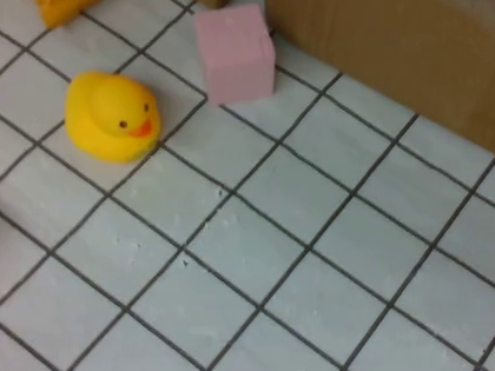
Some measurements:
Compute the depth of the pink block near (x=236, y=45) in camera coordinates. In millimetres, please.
359 mm
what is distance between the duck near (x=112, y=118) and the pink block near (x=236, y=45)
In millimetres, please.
73 mm
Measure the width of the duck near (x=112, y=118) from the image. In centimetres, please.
4.8 cm
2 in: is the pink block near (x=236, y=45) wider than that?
No
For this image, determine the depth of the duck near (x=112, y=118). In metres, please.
0.336 m
